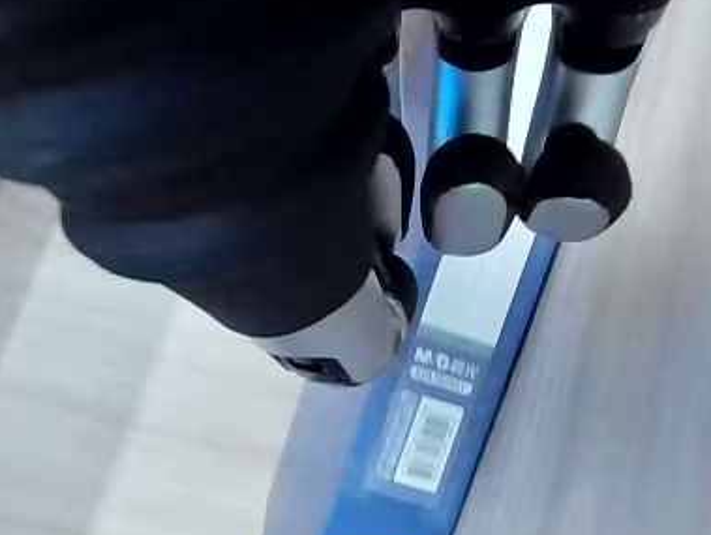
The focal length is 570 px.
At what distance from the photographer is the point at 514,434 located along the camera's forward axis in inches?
6.06

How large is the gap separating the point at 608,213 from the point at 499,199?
0.020 m

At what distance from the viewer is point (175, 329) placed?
38.5cm

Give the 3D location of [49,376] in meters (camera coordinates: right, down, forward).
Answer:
(-0.196, 0.070, 0.365)

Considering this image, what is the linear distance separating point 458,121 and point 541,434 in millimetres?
86

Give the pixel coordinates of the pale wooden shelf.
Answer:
(666, 402)

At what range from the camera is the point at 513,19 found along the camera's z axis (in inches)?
3.65

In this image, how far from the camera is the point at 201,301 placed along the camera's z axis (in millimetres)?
74

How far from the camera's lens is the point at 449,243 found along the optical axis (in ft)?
0.363

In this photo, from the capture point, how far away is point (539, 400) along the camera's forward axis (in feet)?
0.498

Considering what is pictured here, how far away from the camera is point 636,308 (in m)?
0.137

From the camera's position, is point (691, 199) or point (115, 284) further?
point (115, 284)

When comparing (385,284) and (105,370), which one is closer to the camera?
(385,284)

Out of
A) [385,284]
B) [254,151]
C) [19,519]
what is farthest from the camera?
[19,519]

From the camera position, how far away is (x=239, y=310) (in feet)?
0.246

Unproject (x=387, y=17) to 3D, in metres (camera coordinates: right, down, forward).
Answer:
(0.003, -0.025, 0.058)

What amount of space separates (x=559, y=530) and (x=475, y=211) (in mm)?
84

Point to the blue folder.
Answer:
(406,473)

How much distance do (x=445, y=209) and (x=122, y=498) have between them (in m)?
0.354
